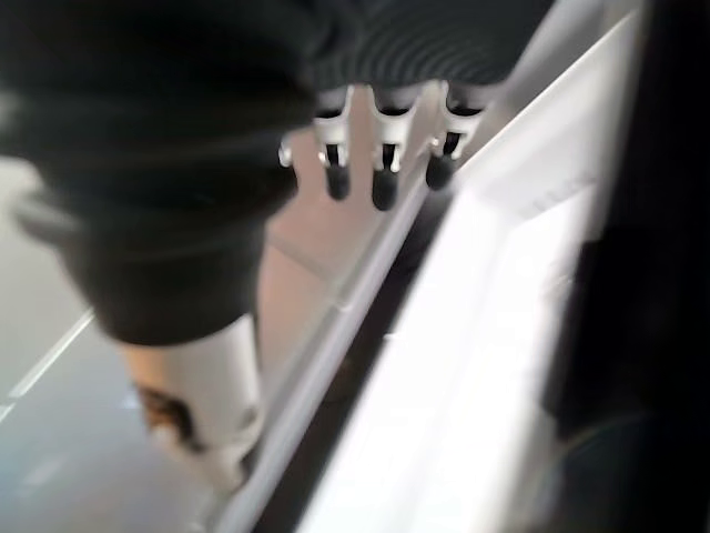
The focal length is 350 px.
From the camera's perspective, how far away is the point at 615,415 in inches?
6.28

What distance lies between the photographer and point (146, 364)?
0.065 metres

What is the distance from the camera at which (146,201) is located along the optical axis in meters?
0.047

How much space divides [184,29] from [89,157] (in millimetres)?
21

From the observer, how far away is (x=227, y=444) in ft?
0.269

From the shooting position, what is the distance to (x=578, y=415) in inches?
6.93

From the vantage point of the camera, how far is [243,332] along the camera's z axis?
6.8 cm

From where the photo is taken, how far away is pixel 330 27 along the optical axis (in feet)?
0.199

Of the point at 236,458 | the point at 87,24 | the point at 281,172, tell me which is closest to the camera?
the point at 87,24

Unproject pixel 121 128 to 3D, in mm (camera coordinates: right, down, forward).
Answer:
(-27, -19, 43)

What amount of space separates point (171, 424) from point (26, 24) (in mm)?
69

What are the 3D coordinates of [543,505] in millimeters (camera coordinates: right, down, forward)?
(107, 116, 184)

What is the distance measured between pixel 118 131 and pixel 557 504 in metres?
0.216

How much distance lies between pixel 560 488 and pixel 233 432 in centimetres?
16.6

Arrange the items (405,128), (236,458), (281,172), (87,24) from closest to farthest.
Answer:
(87,24) < (281,172) < (236,458) < (405,128)

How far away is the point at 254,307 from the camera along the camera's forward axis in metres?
0.068

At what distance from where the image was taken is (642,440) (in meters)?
0.147

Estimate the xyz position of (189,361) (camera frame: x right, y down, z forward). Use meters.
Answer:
(-0.027, 0.014, 0.065)

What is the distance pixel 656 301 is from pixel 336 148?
0.175 metres

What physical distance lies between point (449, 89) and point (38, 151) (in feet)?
0.433

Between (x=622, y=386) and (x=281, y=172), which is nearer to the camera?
(x=281, y=172)

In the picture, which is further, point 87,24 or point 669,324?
point 669,324
